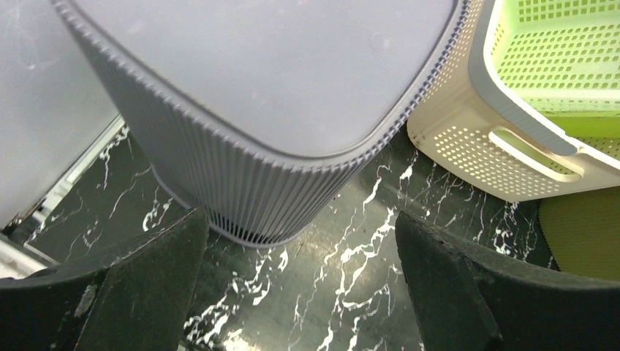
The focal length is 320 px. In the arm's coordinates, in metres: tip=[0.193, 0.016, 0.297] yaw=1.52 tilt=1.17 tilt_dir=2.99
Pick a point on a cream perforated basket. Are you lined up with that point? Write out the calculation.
Cream perforated basket: at (477, 128)
Going straight down, the gripper lands at: (258, 252)
Error right in the picture ≈ 0.249 m
Error up in the picture ≈ 0.144 m
Picture right, in the arm's axes = (cos(yaw), sin(yaw)) = (cos(1.52), sin(1.52)) = (0.051, 0.999)
Picture up, in the arm's axes = (-sin(yaw), cos(yaw)) = (-0.999, 0.051)
Move = error right × picture right + error up × picture up = 0.249 × (0.051, 0.999) + 0.144 × (-0.999, 0.051) = (-0.131, 0.256) m
Goal = tip + move = (0.193, 0.016) + (-0.131, 0.256) = (0.062, 0.272) m
Length of the move = √((-0.131)² + 0.256²) = 0.288 m
Lined up (within 0.02 m)? 0.288 ≥ 0.02, so no
